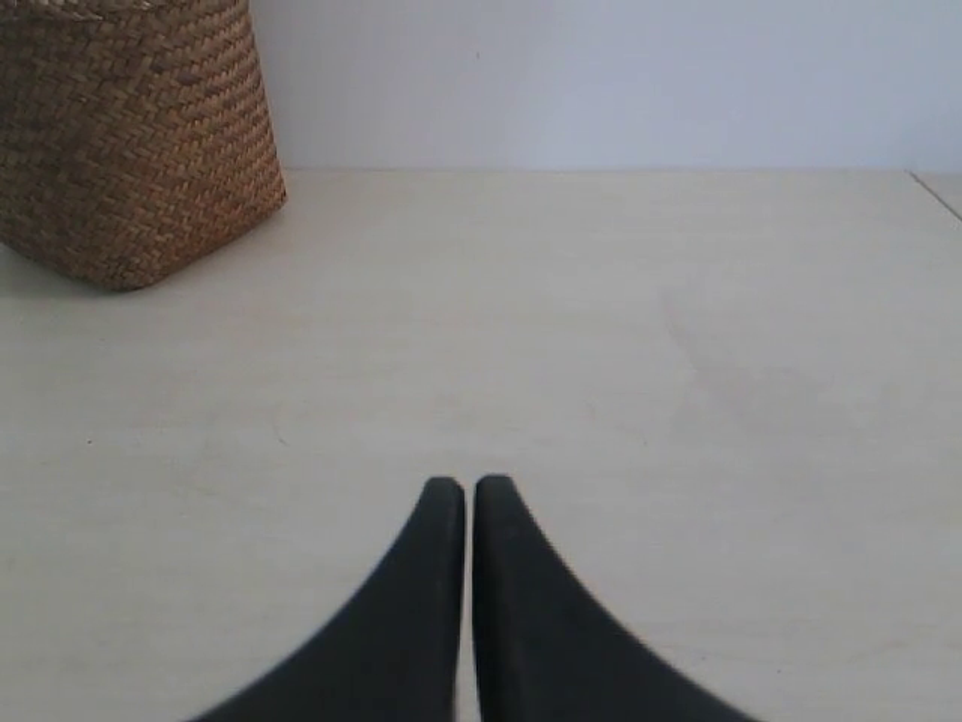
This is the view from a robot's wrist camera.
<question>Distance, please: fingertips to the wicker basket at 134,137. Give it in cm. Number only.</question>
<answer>41.0</answer>
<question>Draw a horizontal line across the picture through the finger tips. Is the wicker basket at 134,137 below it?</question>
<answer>no</answer>
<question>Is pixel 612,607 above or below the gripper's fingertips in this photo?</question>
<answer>below</answer>
